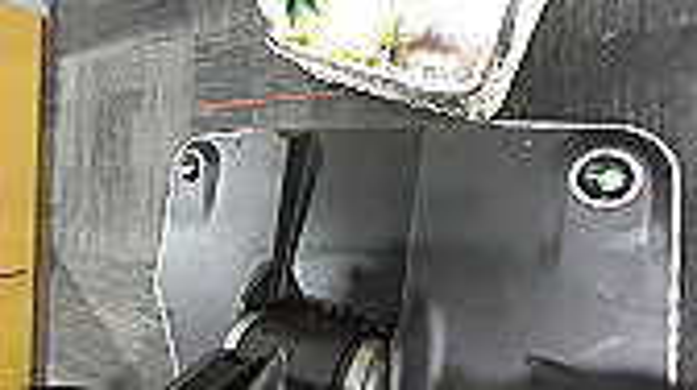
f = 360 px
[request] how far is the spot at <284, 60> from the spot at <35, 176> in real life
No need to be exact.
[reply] 1088 mm
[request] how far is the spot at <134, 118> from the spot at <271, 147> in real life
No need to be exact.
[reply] 769 mm
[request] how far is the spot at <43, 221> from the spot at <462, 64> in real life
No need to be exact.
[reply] 1486 mm
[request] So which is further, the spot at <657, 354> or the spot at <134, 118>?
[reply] The spot at <134, 118>
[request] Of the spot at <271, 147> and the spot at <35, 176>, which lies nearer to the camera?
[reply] The spot at <271, 147>
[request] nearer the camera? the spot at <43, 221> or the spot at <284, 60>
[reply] The spot at <284, 60>
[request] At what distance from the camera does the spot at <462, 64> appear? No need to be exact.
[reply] 575 mm
